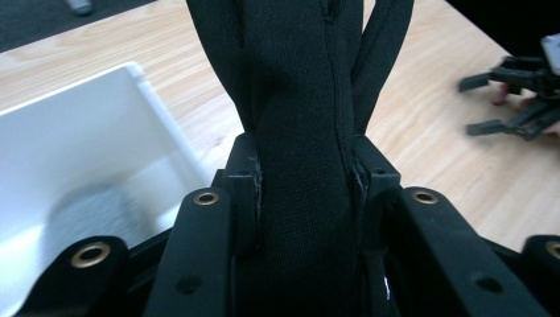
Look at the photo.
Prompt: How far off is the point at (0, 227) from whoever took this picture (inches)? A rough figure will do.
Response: Maybe 9 in.

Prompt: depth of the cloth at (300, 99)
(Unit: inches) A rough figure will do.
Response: 3 in or so.

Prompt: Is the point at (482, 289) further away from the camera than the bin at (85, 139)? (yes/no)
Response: No.

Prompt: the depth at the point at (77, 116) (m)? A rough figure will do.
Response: The camera is 0.20 m from the point at (77, 116).

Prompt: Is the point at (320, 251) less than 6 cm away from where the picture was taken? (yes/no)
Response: No.

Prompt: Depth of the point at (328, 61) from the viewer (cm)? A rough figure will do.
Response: Somewhere near 9 cm.

